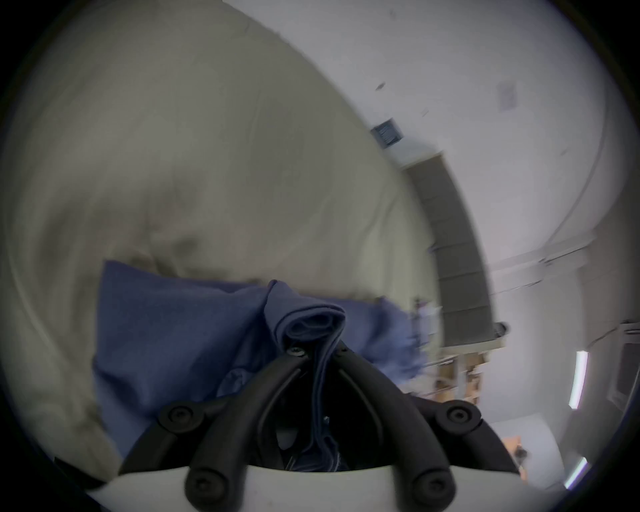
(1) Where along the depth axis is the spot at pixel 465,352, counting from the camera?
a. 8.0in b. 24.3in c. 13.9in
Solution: b
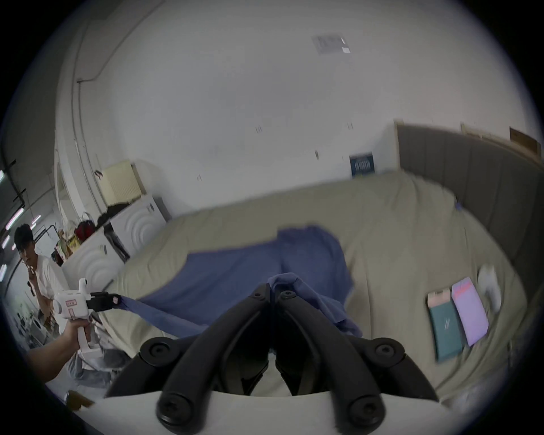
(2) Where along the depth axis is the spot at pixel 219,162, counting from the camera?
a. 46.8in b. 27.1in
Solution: a
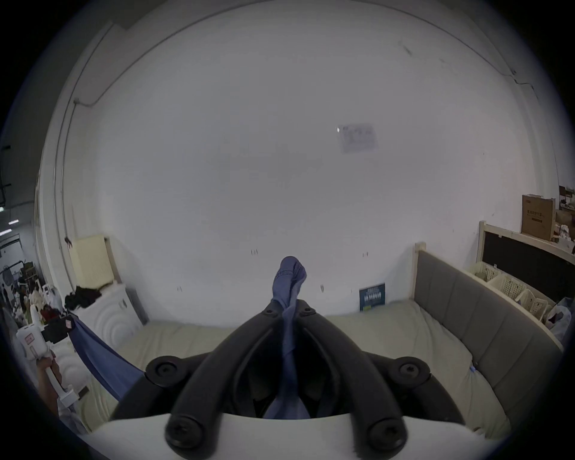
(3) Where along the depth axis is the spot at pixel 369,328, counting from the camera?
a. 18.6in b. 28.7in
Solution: b
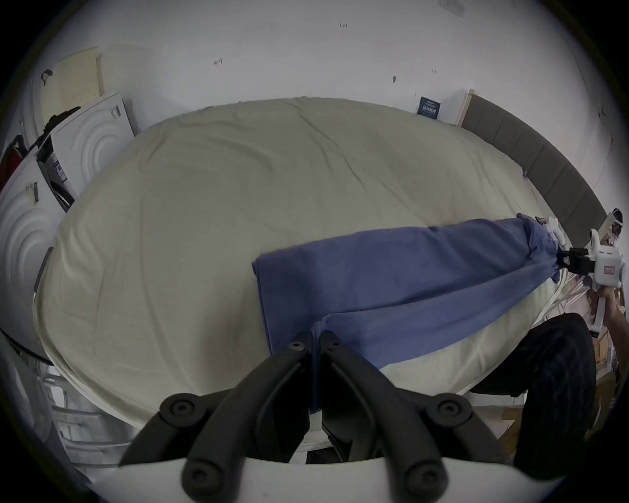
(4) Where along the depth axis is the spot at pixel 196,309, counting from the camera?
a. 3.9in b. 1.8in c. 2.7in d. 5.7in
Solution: d
